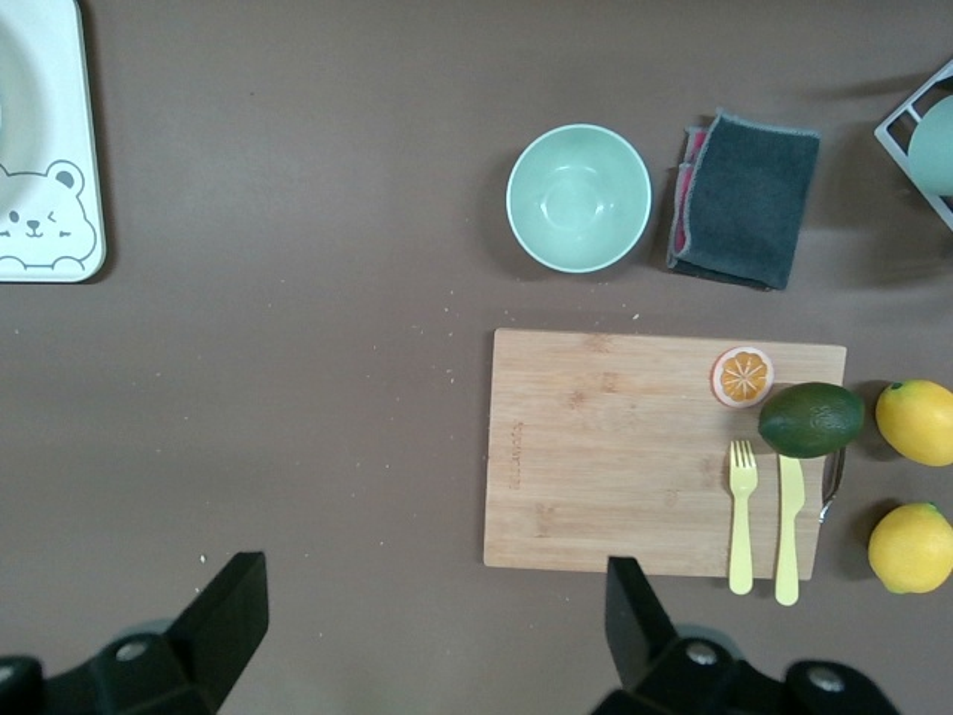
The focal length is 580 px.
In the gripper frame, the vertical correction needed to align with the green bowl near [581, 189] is 17 centimeters up.
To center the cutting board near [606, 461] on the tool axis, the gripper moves 14 centimeters to the right and 8 centimeters down.
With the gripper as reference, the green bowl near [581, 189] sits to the right.
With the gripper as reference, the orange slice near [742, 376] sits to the right.
